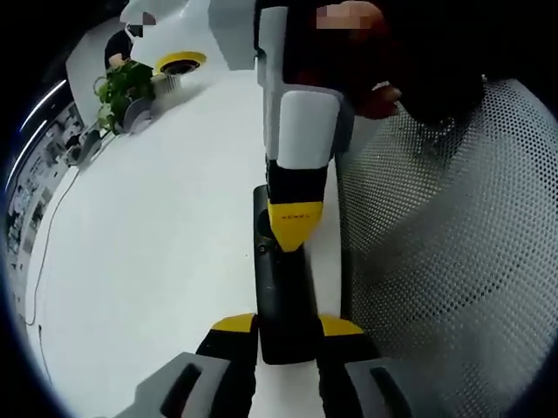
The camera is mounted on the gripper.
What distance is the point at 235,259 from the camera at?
about 15 cm
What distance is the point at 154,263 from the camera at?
about 14 cm
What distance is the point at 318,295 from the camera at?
about 13 cm
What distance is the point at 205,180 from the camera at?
about 20 cm
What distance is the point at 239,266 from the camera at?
about 14 cm
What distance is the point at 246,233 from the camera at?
about 16 cm
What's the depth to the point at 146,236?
about 16 cm
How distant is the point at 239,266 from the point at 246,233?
about 3 cm
